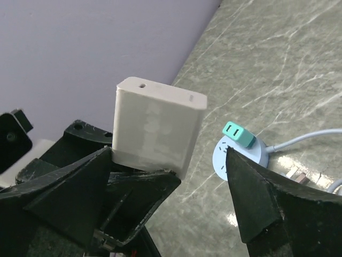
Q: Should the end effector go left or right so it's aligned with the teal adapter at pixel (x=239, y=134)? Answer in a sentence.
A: The lateral correction needed for the teal adapter at pixel (x=239, y=134) is to the right.
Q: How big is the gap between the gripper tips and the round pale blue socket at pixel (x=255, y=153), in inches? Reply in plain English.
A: Straight-line range from the fingertips to the round pale blue socket at pixel (x=255, y=153): 10.0 in.
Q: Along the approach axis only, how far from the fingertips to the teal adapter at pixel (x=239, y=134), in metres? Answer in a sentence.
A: To be level with the teal adapter at pixel (x=239, y=134), the gripper must still advance 0.131 m.
